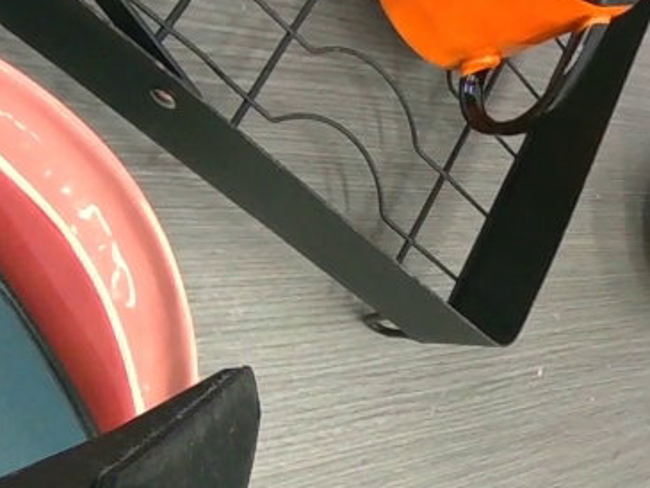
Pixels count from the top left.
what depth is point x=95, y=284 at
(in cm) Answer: Depth: 21.4 cm.
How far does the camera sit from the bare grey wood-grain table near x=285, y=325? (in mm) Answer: Maybe 325 mm.
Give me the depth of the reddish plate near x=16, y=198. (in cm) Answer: The reddish plate near x=16, y=198 sits about 20.6 cm away.
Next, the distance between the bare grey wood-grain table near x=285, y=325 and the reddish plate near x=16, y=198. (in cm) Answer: Just about 13.9 cm.
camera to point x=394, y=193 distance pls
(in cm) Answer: It's about 34.6 cm away.
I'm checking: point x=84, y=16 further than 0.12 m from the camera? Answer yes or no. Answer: yes
